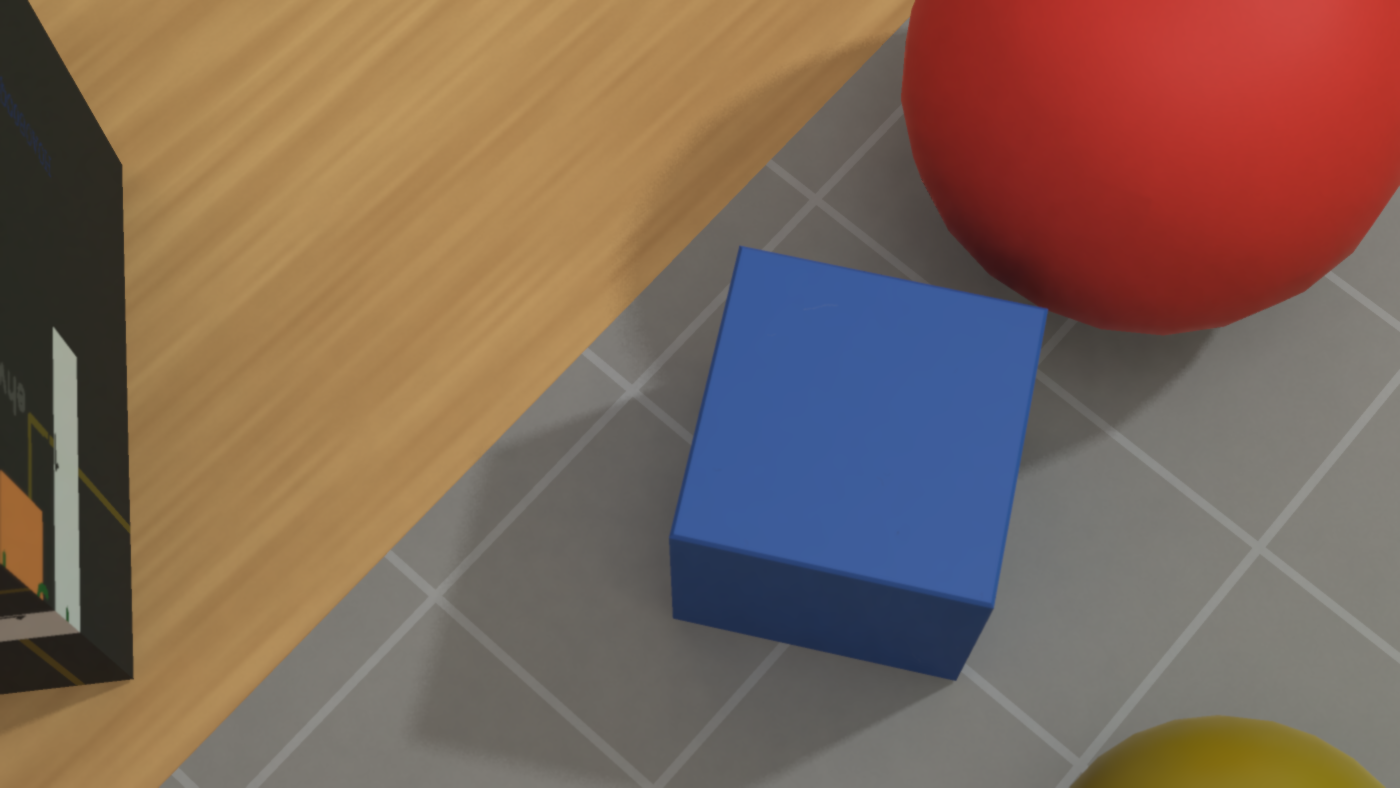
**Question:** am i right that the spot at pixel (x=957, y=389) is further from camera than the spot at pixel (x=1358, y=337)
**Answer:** No.

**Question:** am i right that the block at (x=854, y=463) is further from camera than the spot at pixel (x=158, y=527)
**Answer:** No.

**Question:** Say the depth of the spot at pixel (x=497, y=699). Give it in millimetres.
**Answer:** 330 mm.

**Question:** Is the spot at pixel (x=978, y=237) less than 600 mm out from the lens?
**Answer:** Yes.

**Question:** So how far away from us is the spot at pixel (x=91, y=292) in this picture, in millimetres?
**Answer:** 331 mm.

